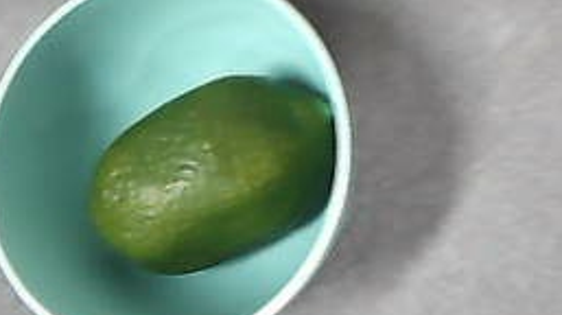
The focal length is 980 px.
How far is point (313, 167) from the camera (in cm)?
29.9
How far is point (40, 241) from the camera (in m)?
0.32
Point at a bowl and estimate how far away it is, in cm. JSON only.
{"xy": [42, 108], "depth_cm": 32.6}
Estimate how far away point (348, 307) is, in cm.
32.3
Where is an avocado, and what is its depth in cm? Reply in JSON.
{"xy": [213, 176], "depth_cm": 29.2}
